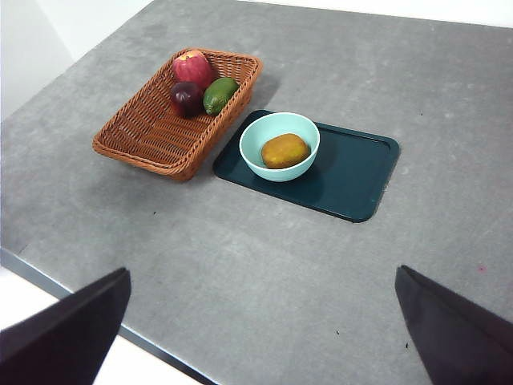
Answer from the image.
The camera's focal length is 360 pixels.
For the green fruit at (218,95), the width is 4.3 cm.
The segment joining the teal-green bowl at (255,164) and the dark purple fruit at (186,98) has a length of 18.9 cm.
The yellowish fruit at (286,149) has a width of 6.9 cm.
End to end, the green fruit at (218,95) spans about 7.6 cm.
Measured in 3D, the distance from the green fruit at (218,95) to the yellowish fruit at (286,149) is 17.5 cm.
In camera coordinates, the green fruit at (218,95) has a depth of 62.4 cm.
